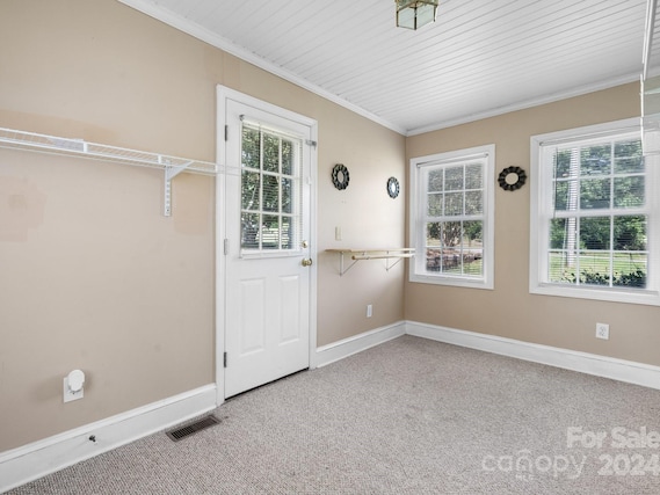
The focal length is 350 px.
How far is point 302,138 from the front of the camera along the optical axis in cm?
297

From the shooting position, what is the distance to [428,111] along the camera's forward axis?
367 cm

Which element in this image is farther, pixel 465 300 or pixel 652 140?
pixel 465 300

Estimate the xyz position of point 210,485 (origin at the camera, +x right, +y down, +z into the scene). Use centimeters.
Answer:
(-56, 111, 161)

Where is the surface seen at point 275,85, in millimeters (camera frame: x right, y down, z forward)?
(-431, -1270, 2732)

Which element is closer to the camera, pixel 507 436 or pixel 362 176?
pixel 507 436

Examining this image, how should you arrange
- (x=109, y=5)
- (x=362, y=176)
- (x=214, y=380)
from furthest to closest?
1. (x=362, y=176)
2. (x=214, y=380)
3. (x=109, y=5)

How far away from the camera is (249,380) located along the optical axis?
2572 millimetres

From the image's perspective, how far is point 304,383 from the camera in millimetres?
2779

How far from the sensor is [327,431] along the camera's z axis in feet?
6.85

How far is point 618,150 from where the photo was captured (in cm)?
306

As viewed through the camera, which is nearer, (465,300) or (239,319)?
(239,319)

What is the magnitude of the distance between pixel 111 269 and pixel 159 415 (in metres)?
0.92

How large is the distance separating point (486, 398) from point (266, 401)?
1.58 meters

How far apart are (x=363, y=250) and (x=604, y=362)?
2208 mm

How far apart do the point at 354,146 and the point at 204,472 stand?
2934 mm

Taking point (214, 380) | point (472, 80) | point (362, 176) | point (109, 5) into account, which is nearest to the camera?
point (109, 5)

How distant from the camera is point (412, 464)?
181 cm

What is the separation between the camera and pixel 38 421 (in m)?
1.63

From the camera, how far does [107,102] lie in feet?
6.02

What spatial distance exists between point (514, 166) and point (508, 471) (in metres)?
2.71

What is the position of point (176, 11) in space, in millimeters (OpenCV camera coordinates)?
(-911, -1404, 2047)

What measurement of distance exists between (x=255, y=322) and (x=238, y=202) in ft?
2.97
